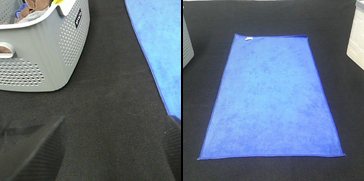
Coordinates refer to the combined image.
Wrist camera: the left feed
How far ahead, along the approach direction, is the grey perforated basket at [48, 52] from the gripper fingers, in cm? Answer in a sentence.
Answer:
Moving straight along its axis, the tool tip reaches the level of the grey perforated basket at [48, 52] after 26.9 centimeters.
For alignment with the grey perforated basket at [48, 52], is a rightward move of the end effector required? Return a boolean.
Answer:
false
